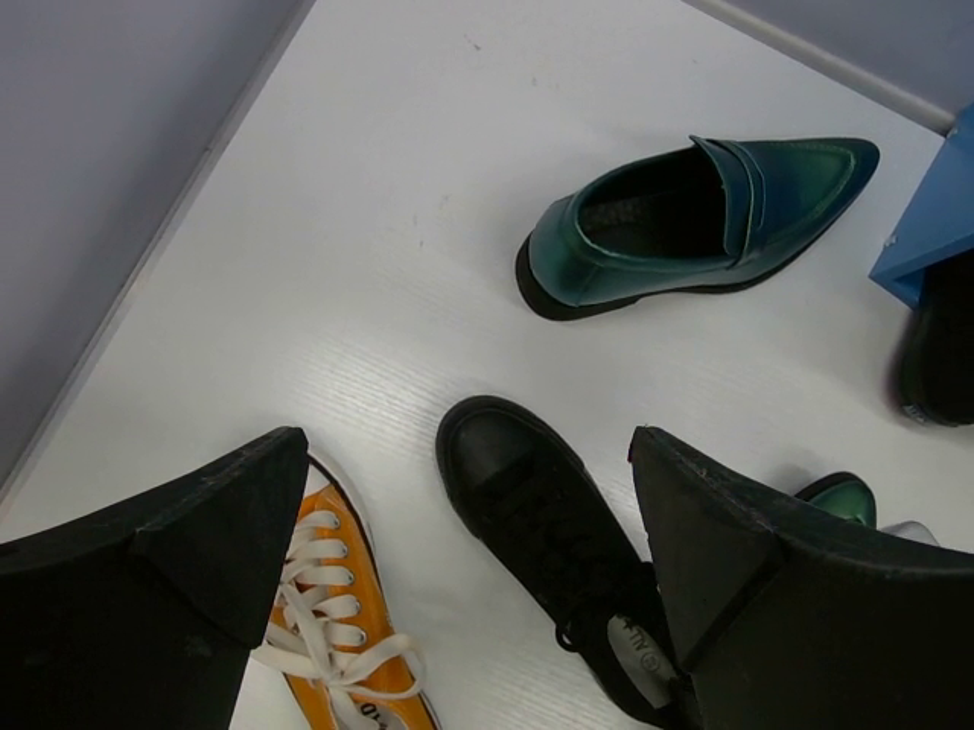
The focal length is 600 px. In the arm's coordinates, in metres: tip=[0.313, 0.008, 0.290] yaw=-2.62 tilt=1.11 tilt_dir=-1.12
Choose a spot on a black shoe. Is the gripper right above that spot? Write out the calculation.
Black shoe: pixel (522, 490)
Where the gripper would land: (428, 481)
Error right in the picture ≈ 0.058 m
Error up in the picture ≈ -0.007 m
Picture right, in the arm's axes = (cos(yaw), sin(yaw)) = (cos(-2.62), sin(-2.62)) = (-0.867, -0.498)
Picture up, in the arm's axes = (-sin(yaw), cos(yaw)) = (0.498, -0.867)
Move = error right · picture right + error up · picture up = 0.058 · (-0.867, -0.498) + (-0.007) · (0.498, -0.867) = (-0.054, -0.023) m
Target = tip + move = (0.313, 0.008) + (-0.054, -0.023) = (0.259, -0.015) m
Length of the move = √((-0.054)² + (-0.023)²) = 0.059 m
Lined up (within 0.02 m)? 0.059 ≥ 0.02, so no
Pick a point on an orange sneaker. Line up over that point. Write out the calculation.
Orange sneaker: pixel (353, 672)
Where the gripper would land: (428, 481)
Error right in the picture ≈ -0.040 m
Error up in the picture ≈ -0.106 m
Picture right, in the arm's axes = (cos(yaw), sin(yaw)) = (cos(-2.62), sin(-2.62)) = (-0.867, -0.498)
Picture up, in the arm's axes = (-sin(yaw), cos(yaw)) = (0.498, -0.867)
Move = error right · picture right + error up · picture up = -0.040 · (-0.867, -0.498) + (-0.106) · (0.498, -0.867) = (-0.018, 0.112) m
Target = tip + move = (0.313, 0.008) + (-0.018, 0.112) = (0.295, 0.120) m
Length of the move = √((-0.018)² + 0.112²) = 0.113 m
Lined up to begin with (within 0.02 m)? 0.113 ≥ 0.02, so no
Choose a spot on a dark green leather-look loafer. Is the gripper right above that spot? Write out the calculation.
Dark green leather-look loafer: pixel (711, 216)
Where the gripper would land: (428, 481)
Error right in the picture ≈ 0.189 m
Error up in the picture ≈ 0.178 m
Picture right, in the arm's axes = (cos(yaw), sin(yaw)) = (cos(-2.62), sin(-2.62)) = (-0.867, -0.498)
Picture up, in the arm's axes = (-sin(yaw), cos(yaw)) = (0.498, -0.867)
Move = error right · picture right + error up · picture up = 0.189 · (-0.867, -0.498) + 0.178 · (0.498, -0.867) = (-0.075, -0.248) m
Target = tip + move = (0.313, 0.008) + (-0.075, -0.248) = (0.238, -0.240) m
Length of the move = √((-0.075)² + (-0.248)²) = 0.259 m
Lined up (within 0.02 m)? 0.259 ≥ 0.02, so no
